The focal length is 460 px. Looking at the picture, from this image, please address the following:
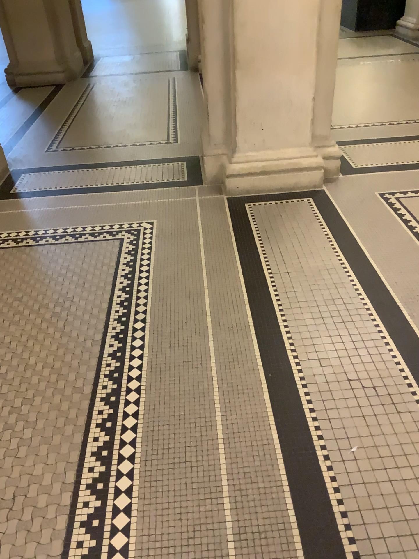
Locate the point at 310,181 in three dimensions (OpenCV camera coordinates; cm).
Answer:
(74, -67, 338)

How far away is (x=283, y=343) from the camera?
2.10m

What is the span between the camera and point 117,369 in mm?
2023

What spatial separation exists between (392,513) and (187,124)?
4.16 m

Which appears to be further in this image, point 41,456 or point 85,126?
point 85,126

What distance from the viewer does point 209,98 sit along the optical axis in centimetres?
331

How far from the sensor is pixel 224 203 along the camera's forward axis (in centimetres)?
332

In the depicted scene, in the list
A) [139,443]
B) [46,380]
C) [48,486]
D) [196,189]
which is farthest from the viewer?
[196,189]

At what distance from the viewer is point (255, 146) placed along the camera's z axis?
10.7ft

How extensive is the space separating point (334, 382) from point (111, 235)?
174 centimetres

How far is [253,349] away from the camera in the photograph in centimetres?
208

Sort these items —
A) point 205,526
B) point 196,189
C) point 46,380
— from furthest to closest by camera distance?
1. point 196,189
2. point 46,380
3. point 205,526

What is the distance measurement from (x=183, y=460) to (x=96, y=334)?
2.71 feet

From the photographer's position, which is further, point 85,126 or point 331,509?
point 85,126

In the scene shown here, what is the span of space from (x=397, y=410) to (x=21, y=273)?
2.11 meters

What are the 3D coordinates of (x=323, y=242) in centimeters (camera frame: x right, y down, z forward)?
(69, -19, 278)

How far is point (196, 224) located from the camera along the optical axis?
10.1 feet

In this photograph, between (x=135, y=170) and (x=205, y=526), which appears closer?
(x=205, y=526)

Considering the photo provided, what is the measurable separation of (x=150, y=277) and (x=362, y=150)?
236 cm

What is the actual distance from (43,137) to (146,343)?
3316 mm

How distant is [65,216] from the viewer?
3268 millimetres

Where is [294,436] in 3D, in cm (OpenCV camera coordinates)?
(31, 59, 168)

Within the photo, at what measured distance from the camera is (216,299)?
7.86 ft
